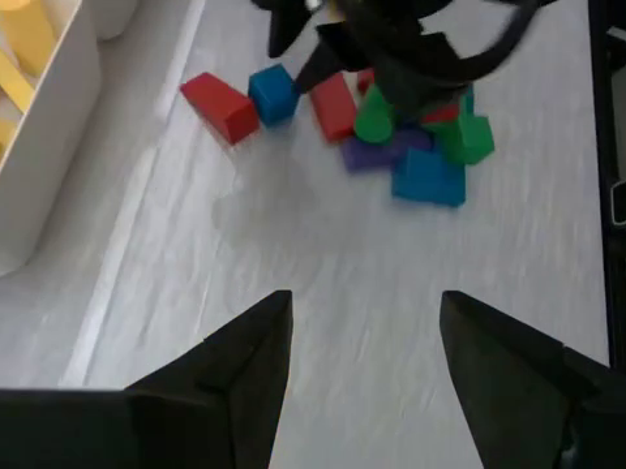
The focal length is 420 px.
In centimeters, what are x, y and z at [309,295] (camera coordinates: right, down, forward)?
(-0.2, 4.5, 31.0)

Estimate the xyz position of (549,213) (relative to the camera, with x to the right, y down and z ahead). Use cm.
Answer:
(21.6, -2.0, 38.3)

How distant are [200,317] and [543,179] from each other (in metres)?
0.330

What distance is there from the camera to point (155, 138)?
1.056 feet

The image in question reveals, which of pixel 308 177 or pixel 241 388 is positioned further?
pixel 308 177

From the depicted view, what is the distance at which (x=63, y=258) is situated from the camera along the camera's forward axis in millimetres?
281

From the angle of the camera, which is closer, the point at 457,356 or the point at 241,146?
the point at 457,356

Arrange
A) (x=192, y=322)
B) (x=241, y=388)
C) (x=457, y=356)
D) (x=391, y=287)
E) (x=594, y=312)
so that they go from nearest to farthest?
(x=241, y=388) < (x=457, y=356) < (x=192, y=322) < (x=391, y=287) < (x=594, y=312)

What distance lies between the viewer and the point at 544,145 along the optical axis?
408 mm

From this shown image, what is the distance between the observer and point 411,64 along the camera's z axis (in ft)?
0.630

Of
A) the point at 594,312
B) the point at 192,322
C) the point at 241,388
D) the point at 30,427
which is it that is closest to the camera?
the point at 30,427

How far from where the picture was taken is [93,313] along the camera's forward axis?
27.4 cm

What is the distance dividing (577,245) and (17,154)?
0.428 metres

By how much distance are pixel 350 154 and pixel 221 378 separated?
0.293 meters

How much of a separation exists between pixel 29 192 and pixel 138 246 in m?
0.074

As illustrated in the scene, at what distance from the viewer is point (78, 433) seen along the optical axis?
36 millimetres

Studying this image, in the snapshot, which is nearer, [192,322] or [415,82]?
[415,82]

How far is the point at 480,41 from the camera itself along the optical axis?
433 mm

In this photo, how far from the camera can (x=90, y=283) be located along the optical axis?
0.918 ft

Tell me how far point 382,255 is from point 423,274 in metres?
0.036

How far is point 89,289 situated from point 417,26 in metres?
0.253

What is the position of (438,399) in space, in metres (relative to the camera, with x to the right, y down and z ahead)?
(0.092, 0.121, 0.307)

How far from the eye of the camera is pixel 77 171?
301 millimetres
